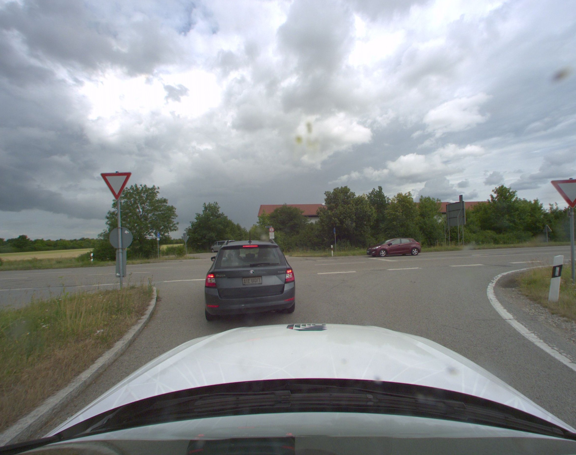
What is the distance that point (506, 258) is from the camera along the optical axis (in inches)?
478

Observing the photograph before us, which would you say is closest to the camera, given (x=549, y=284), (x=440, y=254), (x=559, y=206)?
(x=549, y=284)

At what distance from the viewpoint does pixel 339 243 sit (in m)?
31.0

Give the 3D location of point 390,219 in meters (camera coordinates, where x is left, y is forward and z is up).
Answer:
(-14.00, 31.72, 1.01)

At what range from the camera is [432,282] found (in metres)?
6.92

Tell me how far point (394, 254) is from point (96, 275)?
20.0 meters

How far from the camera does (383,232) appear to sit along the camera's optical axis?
109 ft

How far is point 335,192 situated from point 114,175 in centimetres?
2571

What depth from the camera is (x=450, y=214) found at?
24926 millimetres

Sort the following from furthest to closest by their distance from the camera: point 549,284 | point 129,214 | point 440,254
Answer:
point 129,214 → point 440,254 → point 549,284

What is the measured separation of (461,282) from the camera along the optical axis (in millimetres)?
6756

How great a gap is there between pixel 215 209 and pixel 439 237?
36383 millimetres

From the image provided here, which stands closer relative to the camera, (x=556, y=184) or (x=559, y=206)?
(x=556, y=184)

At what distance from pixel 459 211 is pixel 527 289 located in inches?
872

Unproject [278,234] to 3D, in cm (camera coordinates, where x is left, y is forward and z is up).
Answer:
(117, 3277, -94)

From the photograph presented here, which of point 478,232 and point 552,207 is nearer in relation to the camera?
point 478,232

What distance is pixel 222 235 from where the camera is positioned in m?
48.7

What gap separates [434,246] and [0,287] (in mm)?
29759

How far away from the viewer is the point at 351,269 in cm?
1022

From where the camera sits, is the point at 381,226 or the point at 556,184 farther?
the point at 381,226

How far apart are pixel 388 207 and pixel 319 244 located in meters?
10.6

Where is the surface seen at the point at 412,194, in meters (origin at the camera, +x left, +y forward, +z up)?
(-16.61, 30.80, 4.35)

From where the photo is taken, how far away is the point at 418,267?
10072 millimetres
